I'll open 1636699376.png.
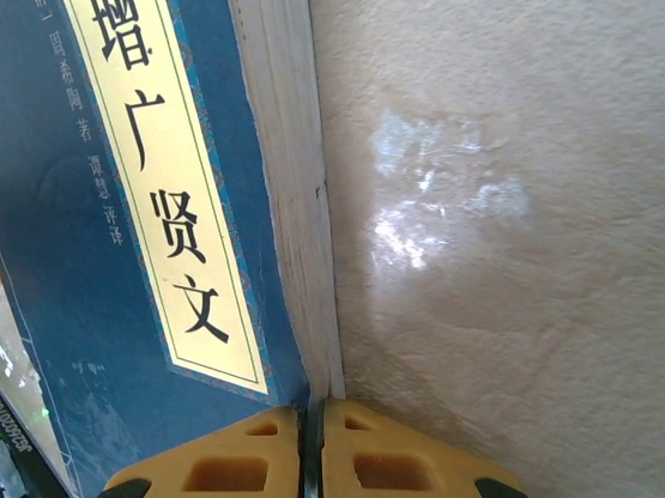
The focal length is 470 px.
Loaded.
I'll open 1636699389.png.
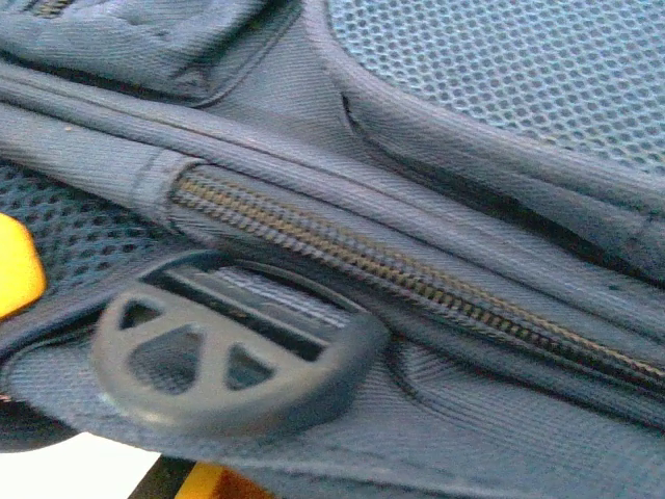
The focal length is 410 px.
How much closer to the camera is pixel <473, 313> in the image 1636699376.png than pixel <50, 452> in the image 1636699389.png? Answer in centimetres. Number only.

10.7

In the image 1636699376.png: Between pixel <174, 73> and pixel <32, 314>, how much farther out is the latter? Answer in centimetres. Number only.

6.9

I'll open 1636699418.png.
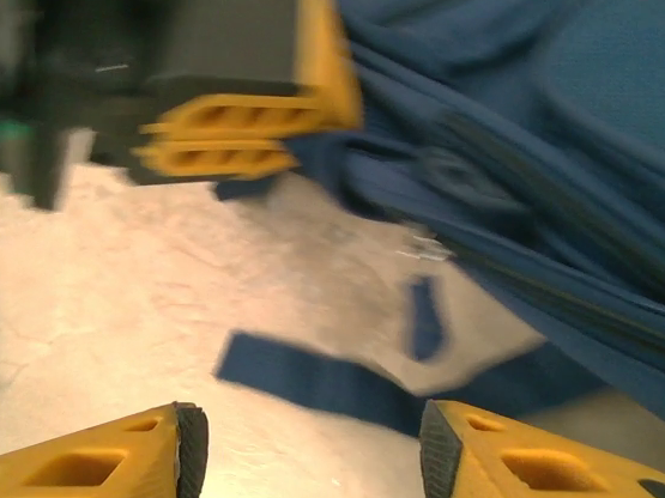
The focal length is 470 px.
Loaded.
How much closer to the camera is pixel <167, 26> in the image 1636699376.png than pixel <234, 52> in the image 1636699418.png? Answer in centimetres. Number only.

2.9

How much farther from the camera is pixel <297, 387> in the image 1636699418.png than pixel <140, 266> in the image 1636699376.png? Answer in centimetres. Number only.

11.0

